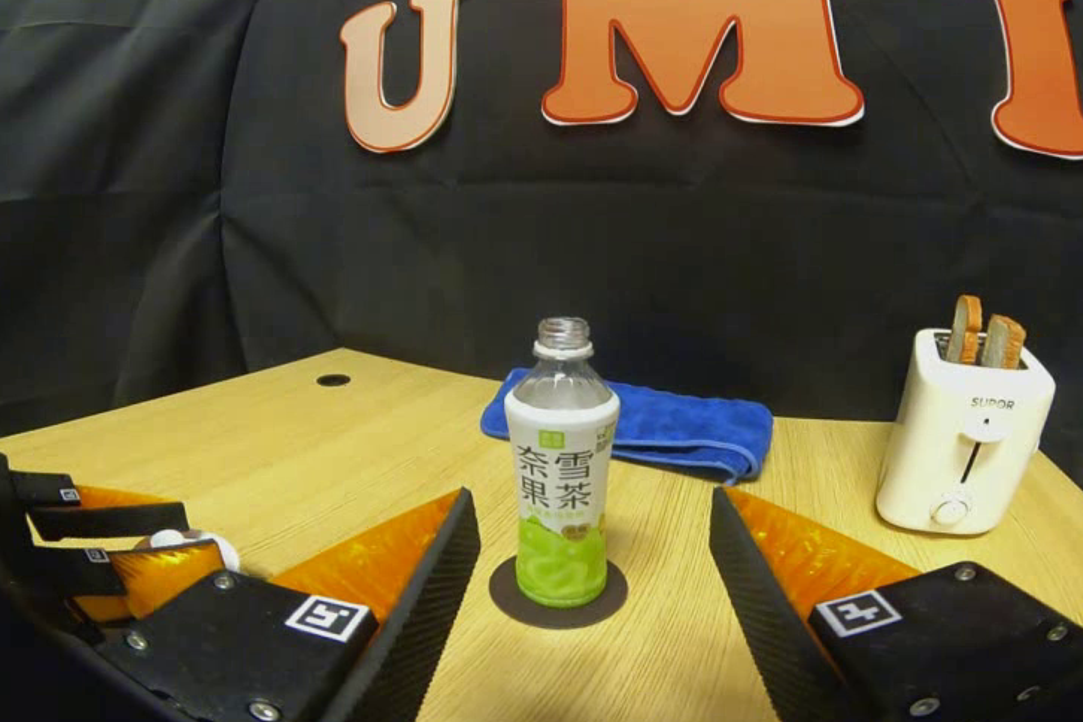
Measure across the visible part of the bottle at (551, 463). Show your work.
Physical size ≈ 4.6 cm
Edges: (513, 463), (609, 463)
Size in the image = 609 - 513 = 96 px
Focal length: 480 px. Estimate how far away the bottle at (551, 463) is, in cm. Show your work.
Distance from the camera = focal length × physical size / size in the image = 480 × 4.6 / 96 = 23.0 cm
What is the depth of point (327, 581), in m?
0.08
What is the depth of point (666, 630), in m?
0.22
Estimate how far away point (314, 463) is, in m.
0.42
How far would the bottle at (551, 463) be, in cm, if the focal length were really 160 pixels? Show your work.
Distance from the camera = focal length × physical size / size in the image = 160 × 4.6 / 96 = 7.7 cm
